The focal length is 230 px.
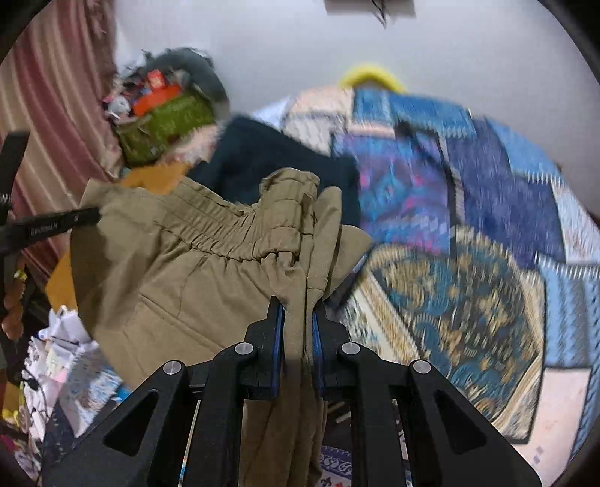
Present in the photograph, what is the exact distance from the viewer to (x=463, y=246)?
159 millimetres

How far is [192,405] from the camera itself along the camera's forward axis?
2.35 inches

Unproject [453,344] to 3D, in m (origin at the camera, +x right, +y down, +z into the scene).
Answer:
(0.101, 0.060, 0.111)

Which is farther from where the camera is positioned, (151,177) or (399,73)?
(399,73)

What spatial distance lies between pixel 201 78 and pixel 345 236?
1.407 metres

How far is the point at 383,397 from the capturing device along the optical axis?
5.3cm

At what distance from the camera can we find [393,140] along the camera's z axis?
335 mm

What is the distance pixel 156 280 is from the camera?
0.165 metres

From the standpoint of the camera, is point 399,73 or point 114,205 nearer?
point 114,205

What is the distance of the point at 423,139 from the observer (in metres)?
0.300

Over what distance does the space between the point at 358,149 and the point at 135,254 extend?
343 millimetres

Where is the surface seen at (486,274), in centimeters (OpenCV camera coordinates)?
(15.5, 2.1, 13.7)

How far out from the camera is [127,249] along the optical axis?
0.186 metres

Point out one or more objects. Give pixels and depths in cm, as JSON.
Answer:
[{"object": "patterned bed cover", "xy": [488, 210], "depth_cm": 22.5}]

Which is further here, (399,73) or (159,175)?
(399,73)

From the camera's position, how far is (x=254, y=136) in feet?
0.806

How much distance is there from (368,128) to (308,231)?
313 mm

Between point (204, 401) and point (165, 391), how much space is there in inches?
0.55
